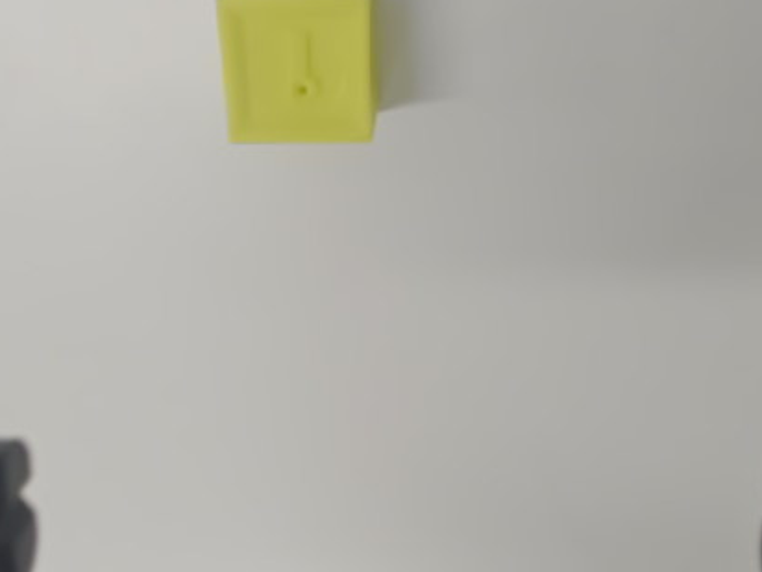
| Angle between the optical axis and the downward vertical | 22 degrees |
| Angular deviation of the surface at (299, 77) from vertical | 88 degrees |
